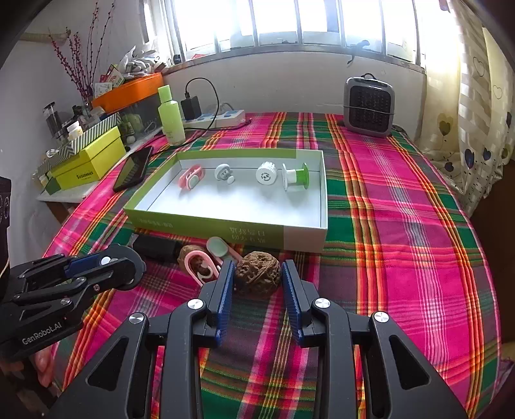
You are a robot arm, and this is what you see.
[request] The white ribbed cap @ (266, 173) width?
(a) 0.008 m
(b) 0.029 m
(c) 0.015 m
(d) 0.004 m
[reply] (b)
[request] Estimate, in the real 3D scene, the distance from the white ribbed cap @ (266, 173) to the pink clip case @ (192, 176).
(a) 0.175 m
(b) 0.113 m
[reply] (b)
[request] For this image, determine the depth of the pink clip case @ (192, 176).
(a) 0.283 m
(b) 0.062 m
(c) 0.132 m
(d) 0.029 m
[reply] (a)
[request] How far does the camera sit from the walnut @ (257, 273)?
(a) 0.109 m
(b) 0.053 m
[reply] (a)
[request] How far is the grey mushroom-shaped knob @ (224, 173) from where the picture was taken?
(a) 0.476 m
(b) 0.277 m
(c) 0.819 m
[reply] (b)
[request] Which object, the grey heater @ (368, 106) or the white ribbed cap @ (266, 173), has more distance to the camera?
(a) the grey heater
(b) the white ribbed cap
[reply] (a)
